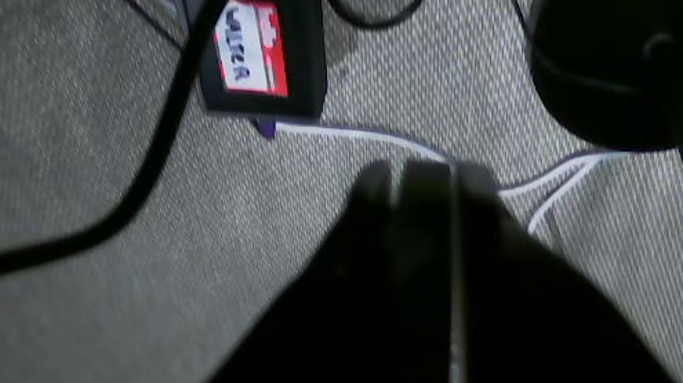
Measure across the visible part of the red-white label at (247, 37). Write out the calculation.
True span ≈ 6.5 cm
Edge pixels: (242, 0), (255, 94)
Span in the image = √((255 - 242)² + (94 - 0)²) = 95 px
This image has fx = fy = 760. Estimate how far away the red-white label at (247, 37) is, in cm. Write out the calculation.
Depth = focal length × true span / span in the image = 760 × 6.5 / 95 = 52.0 cm
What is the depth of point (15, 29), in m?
0.570
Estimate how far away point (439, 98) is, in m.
0.619
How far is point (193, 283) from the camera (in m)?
0.774
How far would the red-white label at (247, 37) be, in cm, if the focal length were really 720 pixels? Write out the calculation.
Depth = focal length × true span / span in the image = 720 × 6.5 / 95 = 49.3 cm
